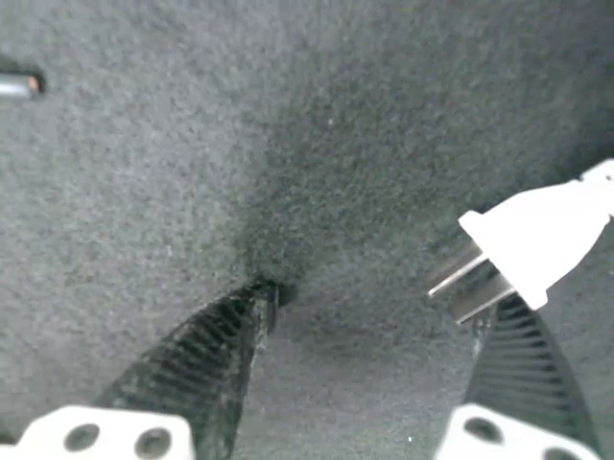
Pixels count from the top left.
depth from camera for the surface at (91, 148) 9.5 cm from the camera.
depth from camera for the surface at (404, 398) 14.2 cm from the camera.
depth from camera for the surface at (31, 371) 14.2 cm from the camera.
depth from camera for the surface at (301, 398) 14.6 cm from the camera.
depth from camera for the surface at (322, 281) 11.5 cm from the camera.
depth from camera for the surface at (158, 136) 9.3 cm from the camera.
